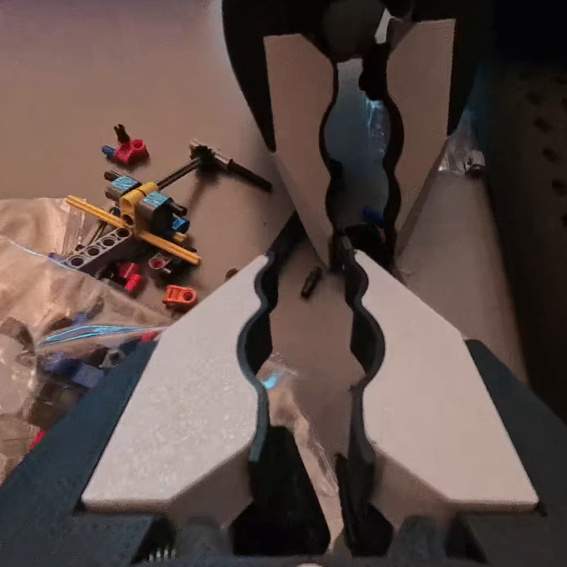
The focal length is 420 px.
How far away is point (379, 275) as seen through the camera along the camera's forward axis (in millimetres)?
116

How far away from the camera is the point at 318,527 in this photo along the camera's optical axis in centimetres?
16.0

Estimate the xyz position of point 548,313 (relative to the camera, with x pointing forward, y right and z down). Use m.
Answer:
(0.190, 0.127, 0.015)

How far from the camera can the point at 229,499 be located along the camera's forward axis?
0.070 meters

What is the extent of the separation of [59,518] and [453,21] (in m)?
0.180

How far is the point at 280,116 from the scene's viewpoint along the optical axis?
0.168 meters

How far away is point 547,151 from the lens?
0.231 metres

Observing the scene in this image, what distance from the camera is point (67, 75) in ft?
0.859

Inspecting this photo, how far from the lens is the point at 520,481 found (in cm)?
6.1

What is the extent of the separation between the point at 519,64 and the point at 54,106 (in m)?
0.278

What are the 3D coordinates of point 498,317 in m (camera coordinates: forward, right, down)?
(0.206, 0.111, 0.018)

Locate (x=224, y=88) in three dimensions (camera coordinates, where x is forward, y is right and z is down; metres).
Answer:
(0.265, -0.034, -0.117)

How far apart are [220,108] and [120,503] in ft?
0.778

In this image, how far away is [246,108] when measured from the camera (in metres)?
0.259

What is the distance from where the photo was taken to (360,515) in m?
0.163

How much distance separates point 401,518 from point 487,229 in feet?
0.655
